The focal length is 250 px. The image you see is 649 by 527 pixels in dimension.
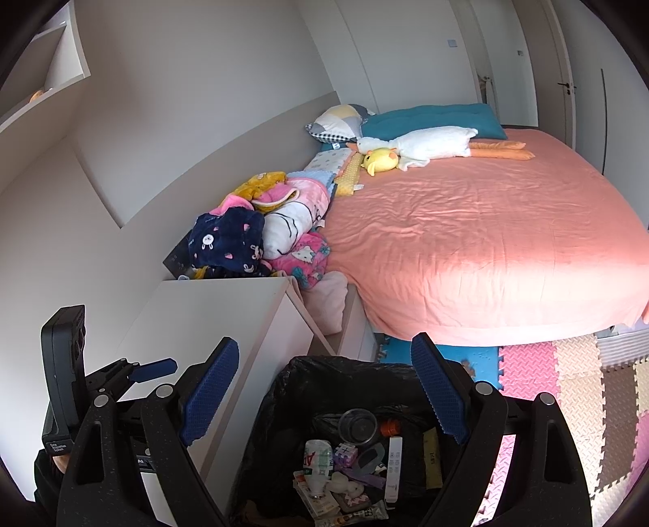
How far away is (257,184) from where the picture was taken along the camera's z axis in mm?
911

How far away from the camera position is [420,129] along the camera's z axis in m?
1.245

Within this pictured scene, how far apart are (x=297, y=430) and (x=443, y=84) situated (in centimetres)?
297.6

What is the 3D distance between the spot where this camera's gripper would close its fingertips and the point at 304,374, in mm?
331

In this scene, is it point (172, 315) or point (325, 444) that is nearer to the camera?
point (325, 444)

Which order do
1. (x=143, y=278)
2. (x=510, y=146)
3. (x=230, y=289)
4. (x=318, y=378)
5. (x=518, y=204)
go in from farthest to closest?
1. (x=510, y=146)
2. (x=518, y=204)
3. (x=143, y=278)
4. (x=230, y=289)
5. (x=318, y=378)

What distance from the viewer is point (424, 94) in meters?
1.978

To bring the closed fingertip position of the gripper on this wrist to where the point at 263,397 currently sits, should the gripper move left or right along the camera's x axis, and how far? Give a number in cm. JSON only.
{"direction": "left", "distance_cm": 10.8}

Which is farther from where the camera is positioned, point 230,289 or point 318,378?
point 230,289

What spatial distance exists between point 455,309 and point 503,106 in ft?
11.656

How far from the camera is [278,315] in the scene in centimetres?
43.3

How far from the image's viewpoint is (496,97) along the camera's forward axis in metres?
2.189

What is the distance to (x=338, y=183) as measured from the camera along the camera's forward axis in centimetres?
125.5

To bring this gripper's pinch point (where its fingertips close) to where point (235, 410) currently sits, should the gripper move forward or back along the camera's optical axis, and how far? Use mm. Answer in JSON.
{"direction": "forward", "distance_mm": 184}

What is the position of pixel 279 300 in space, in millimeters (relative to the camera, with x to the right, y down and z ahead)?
(-82, 51, 438)

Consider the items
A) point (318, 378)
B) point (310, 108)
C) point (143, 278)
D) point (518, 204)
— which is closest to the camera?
point (318, 378)

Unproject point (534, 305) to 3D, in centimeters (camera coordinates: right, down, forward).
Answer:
(70.5, 11.4, 61.1)

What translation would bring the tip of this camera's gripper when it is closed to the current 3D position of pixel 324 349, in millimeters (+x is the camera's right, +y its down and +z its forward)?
(-5, 159, 475)

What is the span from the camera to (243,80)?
3.188ft

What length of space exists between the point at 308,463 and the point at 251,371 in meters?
0.267

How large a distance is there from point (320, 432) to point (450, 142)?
1.458 m

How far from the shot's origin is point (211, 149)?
0.846 meters

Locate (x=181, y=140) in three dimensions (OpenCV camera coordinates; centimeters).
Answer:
(-53.1, -48.3, 70.4)

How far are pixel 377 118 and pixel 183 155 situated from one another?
1478 millimetres

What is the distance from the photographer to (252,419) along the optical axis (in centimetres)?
34.6

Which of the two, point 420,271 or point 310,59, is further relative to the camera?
point 310,59

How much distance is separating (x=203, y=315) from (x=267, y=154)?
3.358 ft
